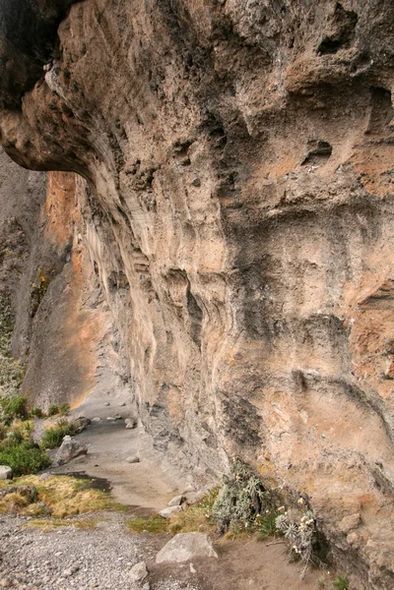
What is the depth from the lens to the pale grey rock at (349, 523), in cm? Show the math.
Opposite edges: (339, 528), (361, 516)
Actual span across the line of sight ≈ 19.8 cm
Apparent span = sqrt((361 - 339)^2 + (528 - 516)^2) = 25 px
Focal length ≈ 500 px
Depth = focal length * actual span / apparent span = 500 * 19.8 / 25 = 396.0 cm
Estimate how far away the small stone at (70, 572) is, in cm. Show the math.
Opposite edges: (62, 575), (79, 566)
Actual span across the line of sight ≈ 19.4 cm
Apparent span = sqrt((79 - 62)^2 + (575 - 566)^2) = 19 px
Depth = focal length * actual span / apparent span = 500 * 19.4 / 19 = 510.5 cm
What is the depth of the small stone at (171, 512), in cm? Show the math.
Opposite edges: (161, 516), (181, 506)
Actual span across the line of sight ≈ 30.0 cm
Apparent span = sqrt((181 - 161)^2 + (516 - 506)^2) = 22 px
Depth = focal length * actual span / apparent span = 500 * 30.0 / 22 = 681.8 cm
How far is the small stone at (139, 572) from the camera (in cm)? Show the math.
Opposite edges: (140, 561), (140, 581)
Actual span across the line of sight ≈ 19.2 cm
Apparent span = 581 - 561 = 20 px
Depth = focal length * actual span / apparent span = 500 * 19.2 / 20 = 480.0 cm
